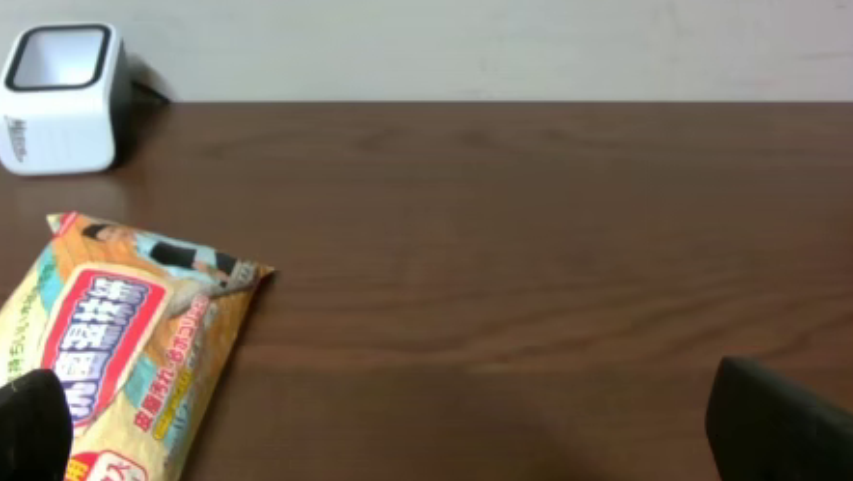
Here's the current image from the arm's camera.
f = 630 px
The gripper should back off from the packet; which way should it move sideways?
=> right
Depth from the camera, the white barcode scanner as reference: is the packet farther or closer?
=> closer
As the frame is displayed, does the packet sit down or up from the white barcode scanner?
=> down
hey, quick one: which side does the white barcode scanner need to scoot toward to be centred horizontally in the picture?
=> right
